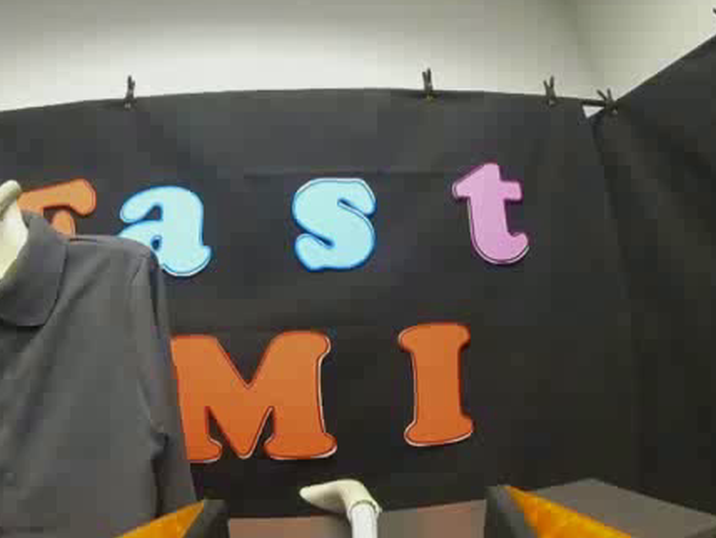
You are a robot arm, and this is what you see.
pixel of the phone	not visible
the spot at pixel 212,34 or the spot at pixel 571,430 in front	the spot at pixel 571,430
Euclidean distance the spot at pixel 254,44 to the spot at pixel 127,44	0.54 m
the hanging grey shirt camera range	0.48 m
